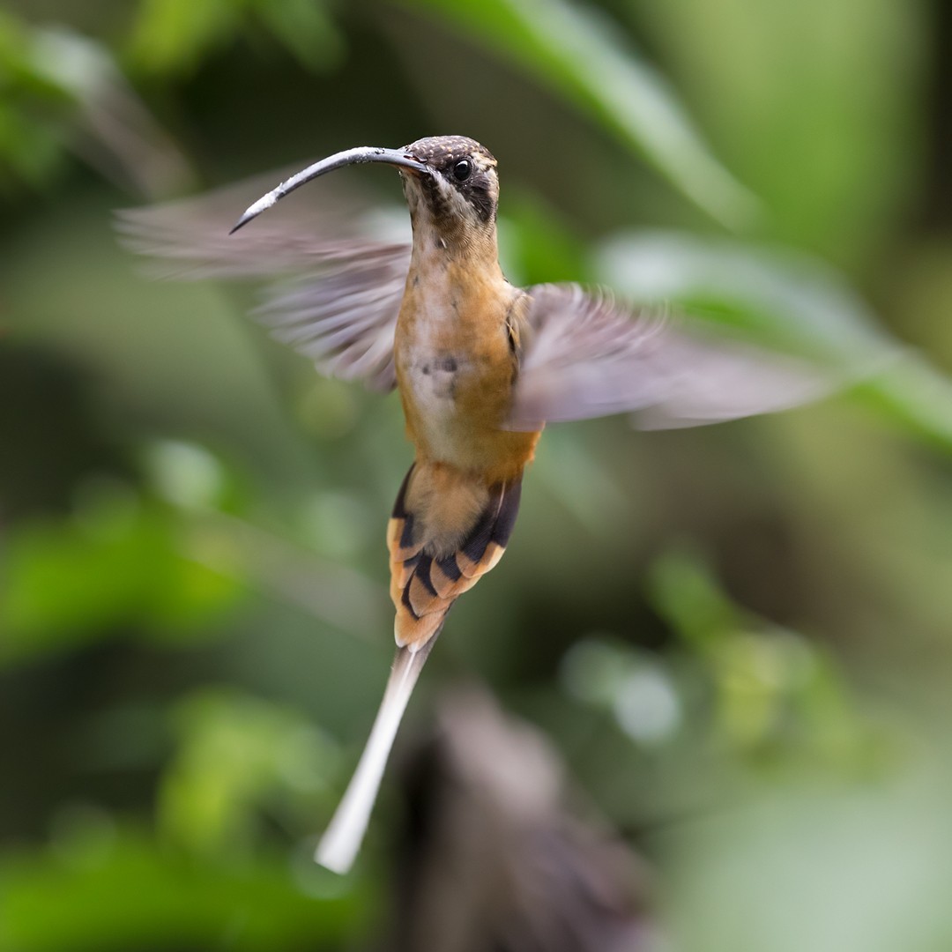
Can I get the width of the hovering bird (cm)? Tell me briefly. 11.5 centimetres, roughly.
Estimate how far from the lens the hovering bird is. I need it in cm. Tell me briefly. Depth: 31.2 centimetres.
